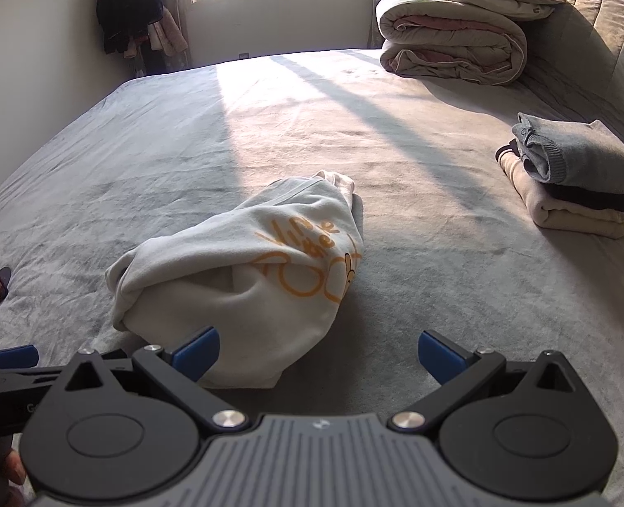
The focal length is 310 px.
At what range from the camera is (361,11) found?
5.834ft

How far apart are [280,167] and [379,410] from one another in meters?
0.359

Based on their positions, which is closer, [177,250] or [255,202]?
[177,250]

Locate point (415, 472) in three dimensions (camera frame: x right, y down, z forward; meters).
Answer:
(0.017, 0.037, 0.040)

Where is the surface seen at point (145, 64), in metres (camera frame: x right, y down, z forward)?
(-1.399, -1.582, 1.932)

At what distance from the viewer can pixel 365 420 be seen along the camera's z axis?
0.056 meters

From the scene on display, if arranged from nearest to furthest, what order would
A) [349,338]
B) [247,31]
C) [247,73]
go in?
[349,338] < [247,73] < [247,31]

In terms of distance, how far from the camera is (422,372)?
21.4cm

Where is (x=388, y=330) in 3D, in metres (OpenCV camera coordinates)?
(0.063, 0.064, 0.243)

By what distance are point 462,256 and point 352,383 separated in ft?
0.578

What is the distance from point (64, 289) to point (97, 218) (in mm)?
152

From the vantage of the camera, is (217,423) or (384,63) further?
(384,63)

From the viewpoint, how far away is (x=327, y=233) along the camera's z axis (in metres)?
0.228

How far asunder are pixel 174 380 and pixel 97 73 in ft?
8.672

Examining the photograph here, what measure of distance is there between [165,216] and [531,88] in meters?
1.069

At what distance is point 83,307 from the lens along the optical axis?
11.29 inches

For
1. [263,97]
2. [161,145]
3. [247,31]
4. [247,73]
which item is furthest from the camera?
[247,31]

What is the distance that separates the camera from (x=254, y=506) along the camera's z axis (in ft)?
0.113

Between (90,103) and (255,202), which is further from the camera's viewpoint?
(90,103)

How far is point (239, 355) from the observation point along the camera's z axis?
0.190 m

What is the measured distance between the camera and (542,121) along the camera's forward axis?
30.7 centimetres

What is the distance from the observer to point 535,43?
0.636 m

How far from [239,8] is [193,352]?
2.652 meters
